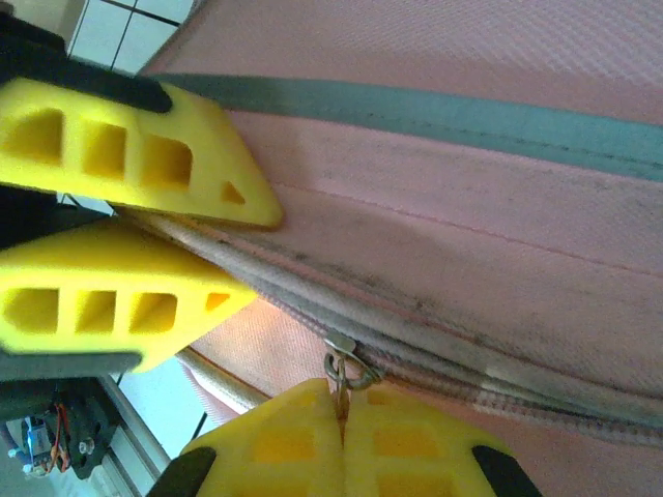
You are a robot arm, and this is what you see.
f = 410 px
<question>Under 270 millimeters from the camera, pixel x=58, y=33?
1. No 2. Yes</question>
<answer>1</answer>
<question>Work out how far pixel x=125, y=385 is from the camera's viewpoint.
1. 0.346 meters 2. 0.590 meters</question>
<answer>1</answer>
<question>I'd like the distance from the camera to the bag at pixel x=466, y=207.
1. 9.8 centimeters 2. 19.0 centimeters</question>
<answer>1</answer>
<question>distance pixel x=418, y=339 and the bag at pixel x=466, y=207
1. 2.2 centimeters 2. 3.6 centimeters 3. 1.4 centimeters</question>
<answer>2</answer>
